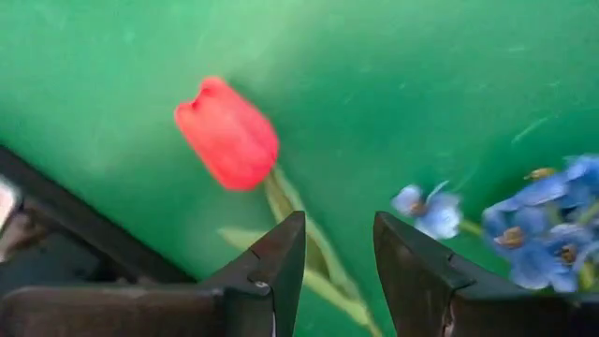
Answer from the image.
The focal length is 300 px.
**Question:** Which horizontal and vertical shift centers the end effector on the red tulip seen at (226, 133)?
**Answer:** 44 millimeters to the left / 25 millimeters up

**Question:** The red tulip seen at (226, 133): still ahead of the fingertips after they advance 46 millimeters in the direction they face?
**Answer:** no

